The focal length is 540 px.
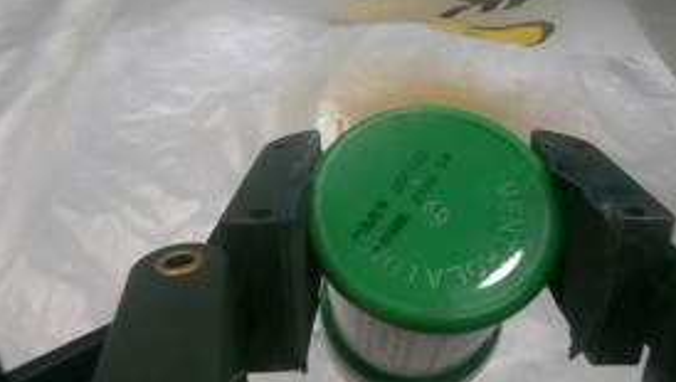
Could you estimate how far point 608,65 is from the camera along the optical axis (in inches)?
13.61

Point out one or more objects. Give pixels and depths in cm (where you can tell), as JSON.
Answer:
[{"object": "lid", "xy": [435, 215], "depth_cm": 7.3}, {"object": "crinkled clear plastic bag", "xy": [60, 136]}]

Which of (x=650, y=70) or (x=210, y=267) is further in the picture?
(x=650, y=70)

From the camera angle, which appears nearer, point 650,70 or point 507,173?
point 507,173

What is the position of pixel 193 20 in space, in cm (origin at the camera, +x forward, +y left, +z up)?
(35.4, 9.0, 10.7)

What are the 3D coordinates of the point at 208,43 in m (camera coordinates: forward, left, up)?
(0.335, 0.076, 0.089)

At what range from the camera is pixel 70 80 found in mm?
300

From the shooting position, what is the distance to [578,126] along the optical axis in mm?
297

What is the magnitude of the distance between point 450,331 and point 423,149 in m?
0.027

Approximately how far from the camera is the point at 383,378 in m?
0.091

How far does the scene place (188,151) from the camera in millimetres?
264

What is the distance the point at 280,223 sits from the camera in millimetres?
66

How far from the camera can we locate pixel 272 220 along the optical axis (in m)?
0.066

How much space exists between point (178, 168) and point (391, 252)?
0.664 feet

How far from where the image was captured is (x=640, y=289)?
63 millimetres

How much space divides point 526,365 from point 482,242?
147mm

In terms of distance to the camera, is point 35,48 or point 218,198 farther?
point 35,48

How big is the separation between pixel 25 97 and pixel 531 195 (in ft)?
0.967
